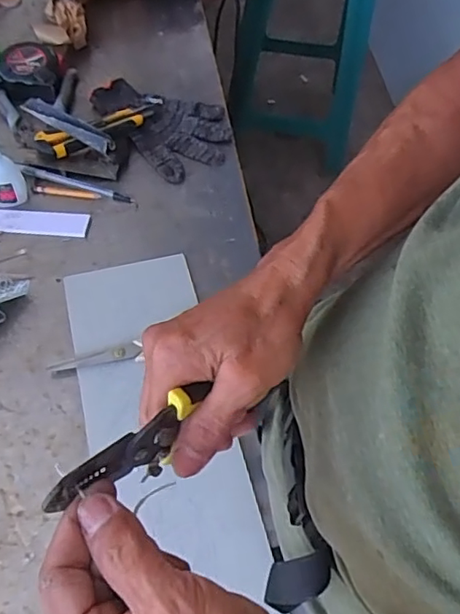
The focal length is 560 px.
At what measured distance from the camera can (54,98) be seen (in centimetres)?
72.1

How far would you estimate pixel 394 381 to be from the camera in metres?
0.286

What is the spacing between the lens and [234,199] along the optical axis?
690 mm

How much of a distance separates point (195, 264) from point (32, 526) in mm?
316

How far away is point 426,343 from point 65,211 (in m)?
0.485

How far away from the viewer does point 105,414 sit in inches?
21.16

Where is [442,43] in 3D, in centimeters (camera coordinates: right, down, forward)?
(68.6, -85.9, 187.4)

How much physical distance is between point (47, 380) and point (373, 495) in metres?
0.362

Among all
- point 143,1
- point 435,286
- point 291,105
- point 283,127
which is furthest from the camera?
point 291,105

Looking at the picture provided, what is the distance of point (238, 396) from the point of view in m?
0.288

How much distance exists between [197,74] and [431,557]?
70.3 centimetres

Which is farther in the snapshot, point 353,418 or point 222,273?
point 222,273

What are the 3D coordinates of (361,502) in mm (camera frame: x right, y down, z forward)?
(66, 100, 295)

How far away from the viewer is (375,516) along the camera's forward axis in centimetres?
28.9

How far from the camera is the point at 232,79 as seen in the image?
170.3 centimetres

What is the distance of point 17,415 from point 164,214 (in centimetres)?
28.6

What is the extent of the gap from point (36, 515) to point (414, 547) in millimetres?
338

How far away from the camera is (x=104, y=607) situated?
0.242m

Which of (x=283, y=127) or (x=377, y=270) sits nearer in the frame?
(x=377, y=270)

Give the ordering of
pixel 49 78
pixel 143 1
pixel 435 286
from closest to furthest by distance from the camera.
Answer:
1. pixel 435 286
2. pixel 49 78
3. pixel 143 1

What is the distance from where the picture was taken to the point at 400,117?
14.90 inches

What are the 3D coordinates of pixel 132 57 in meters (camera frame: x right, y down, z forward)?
(-0.143, -0.364, 0.802)

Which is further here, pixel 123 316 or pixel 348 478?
pixel 123 316
